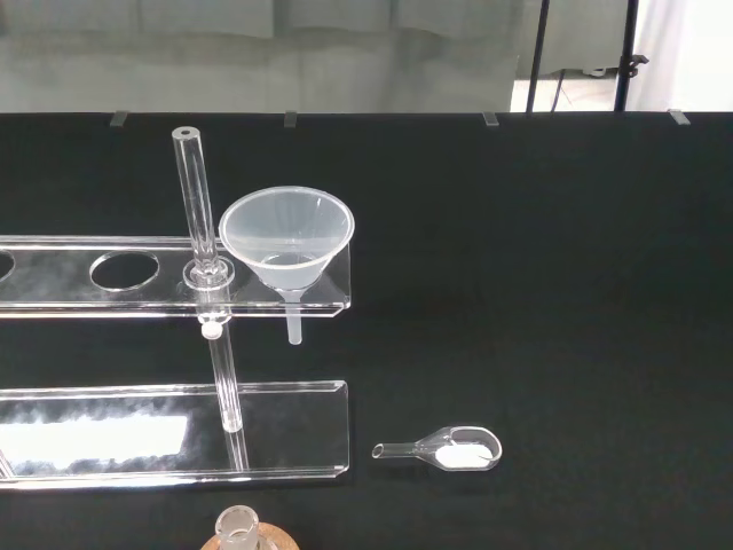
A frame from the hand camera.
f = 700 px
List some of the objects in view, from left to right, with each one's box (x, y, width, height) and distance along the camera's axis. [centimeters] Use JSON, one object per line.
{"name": "clear acrylic rack", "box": [0, 127, 354, 363], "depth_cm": 58.8}
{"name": "clear glass tube", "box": [172, 127, 71, 306], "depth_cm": 47.4}
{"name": "clear plastic funnel", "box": [220, 187, 134, 157], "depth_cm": 50.0}
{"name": "glass weighing scoop", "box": [372, 426, 130, 45], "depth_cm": 58.0}

